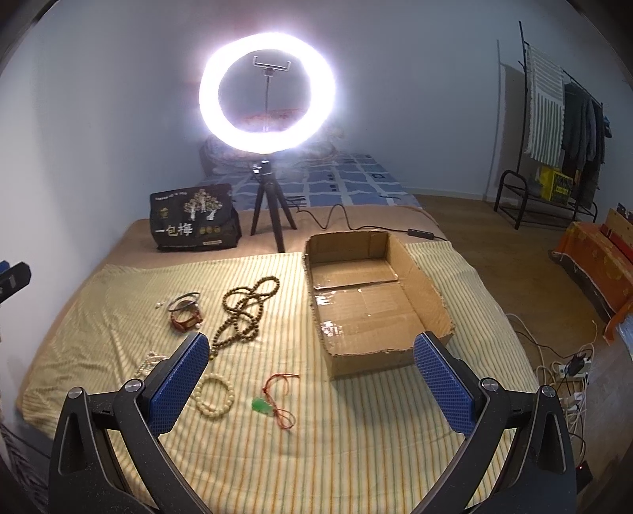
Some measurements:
What's the range from the camera to the surface at (x=482, y=244)? Give it in inches. Reply in plain English.
45.6 inches.
Of the surface at (x=137, y=294) and the surface at (x=357, y=181), is the latter farther from the camera? Yes or no?
Yes
Please identify which of the surface at (x=315, y=226) and the surface at (x=262, y=67) is nearest the camera. Reply in plain English.
I'd say the surface at (x=262, y=67).
Tell me which of the surface at (x=414, y=442) and the surface at (x=468, y=137) is more distant from the lens. Reply in plain English.
The surface at (x=468, y=137).
